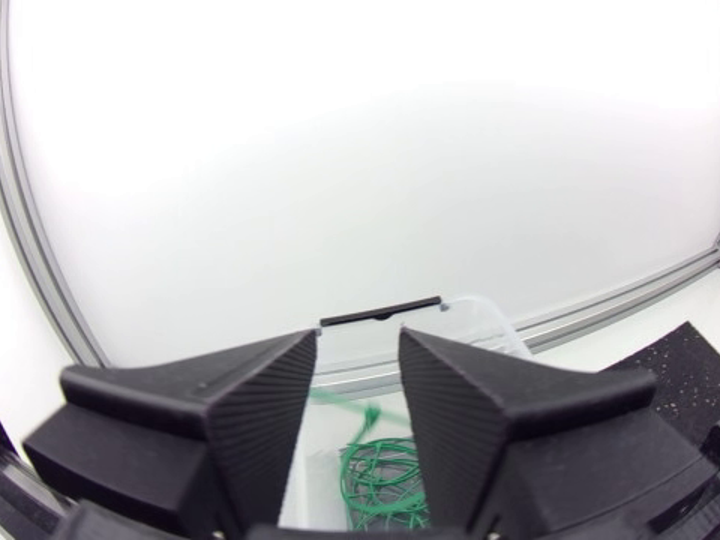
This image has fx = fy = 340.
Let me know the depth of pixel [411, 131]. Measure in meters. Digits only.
0.325
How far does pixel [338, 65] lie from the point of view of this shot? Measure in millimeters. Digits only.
284
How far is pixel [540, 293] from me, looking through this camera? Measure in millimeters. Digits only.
455
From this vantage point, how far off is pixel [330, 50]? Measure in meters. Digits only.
0.276
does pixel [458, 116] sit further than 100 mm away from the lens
yes
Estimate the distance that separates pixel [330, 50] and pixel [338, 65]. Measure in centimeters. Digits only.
1.7
